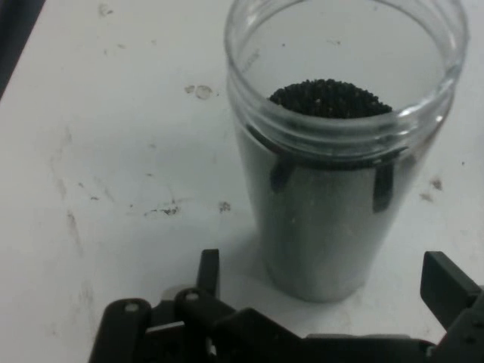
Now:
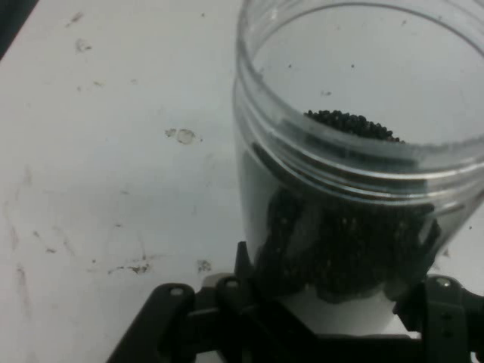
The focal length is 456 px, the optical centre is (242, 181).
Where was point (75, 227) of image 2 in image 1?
[112, 177]
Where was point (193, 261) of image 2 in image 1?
[215, 203]
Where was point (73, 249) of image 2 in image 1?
[113, 196]
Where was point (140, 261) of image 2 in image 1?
[170, 204]
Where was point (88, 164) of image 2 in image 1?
[119, 122]
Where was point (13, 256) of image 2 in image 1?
[64, 204]
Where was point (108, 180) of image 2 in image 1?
[137, 135]
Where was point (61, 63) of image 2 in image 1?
[87, 29]
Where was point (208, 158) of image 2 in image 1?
[224, 111]
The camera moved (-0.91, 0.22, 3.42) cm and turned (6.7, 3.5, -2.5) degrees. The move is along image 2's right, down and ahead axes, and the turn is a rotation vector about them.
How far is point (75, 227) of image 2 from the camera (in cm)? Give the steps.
Match in image 1: (112, 177)
Lens distortion: small
With the camera's turn undone = (112, 177) rotated by (-6.7, -3.5, 2.5) degrees = (80, 225)
Parallax in x = 80 - 75 = 5 px, too small to triangulate
Depth ≈ 27.1 cm
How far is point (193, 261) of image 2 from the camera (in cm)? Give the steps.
Match in image 1: (215, 203)
Lens distortion: small
With the camera's turn undone = (215, 203) rotated by (-6.7, -3.5, 2.5) degrees = (184, 255)
Parallax in x = 184 - 193 = -9 px, too small to triangulate
Depth ≈ 25.7 cm
